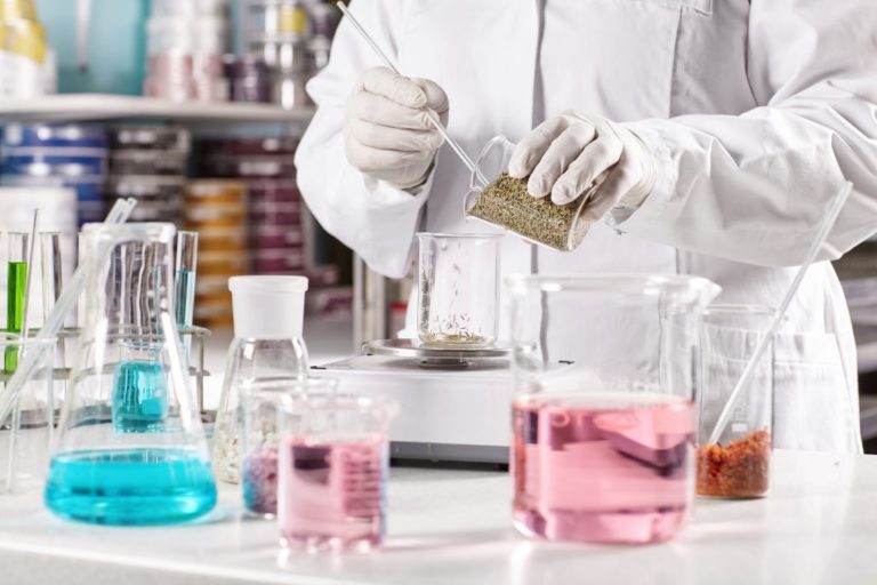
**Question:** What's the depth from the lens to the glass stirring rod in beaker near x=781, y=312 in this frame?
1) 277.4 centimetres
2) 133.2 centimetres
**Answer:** 2

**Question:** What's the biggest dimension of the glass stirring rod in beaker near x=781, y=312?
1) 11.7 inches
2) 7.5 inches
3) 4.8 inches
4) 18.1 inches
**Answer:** 2

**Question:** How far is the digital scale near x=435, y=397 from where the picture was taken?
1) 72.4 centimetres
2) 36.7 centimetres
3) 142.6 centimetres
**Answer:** 3

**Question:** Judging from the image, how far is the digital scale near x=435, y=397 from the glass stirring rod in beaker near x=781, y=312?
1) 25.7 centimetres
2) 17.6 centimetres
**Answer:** 1

